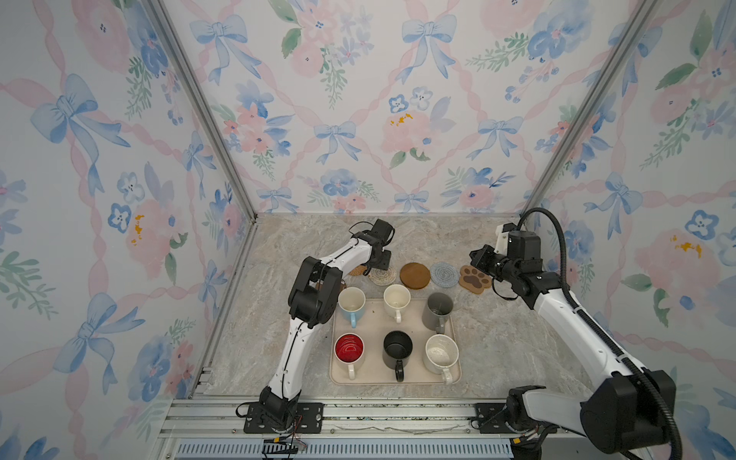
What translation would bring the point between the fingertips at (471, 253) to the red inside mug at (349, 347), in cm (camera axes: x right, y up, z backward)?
-35.8, -27.9, -0.9
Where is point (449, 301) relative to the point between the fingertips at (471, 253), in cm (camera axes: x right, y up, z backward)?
-5.9, -14.4, -1.5
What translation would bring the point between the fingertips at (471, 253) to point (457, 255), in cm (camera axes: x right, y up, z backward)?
3.7, -1.7, -26.2
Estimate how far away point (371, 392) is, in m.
0.797
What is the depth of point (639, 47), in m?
0.738
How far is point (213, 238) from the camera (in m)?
0.985
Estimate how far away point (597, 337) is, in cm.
46.7
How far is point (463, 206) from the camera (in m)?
1.244
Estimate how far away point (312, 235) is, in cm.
116.5
